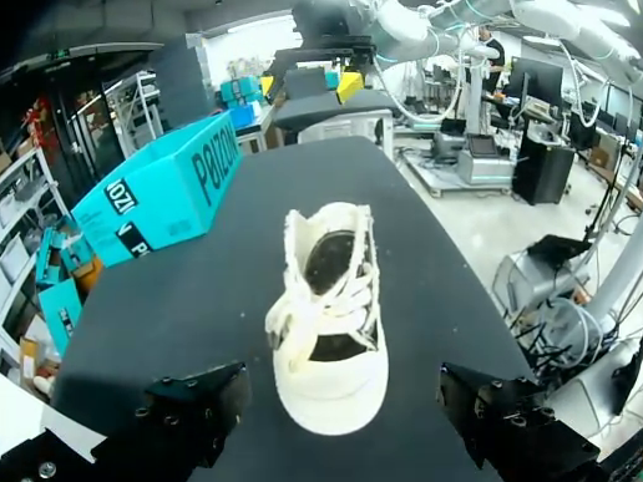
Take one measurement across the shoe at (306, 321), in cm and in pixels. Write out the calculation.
Real size ~ 9.6 cm
Edge pixels: (264, 326), (381, 314)
Size in pixels = sqrt((381 - 264)**2 + (326 - 314)**2) = 118 px
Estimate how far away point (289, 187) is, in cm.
49.3
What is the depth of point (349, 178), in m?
0.50
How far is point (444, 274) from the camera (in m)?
0.30
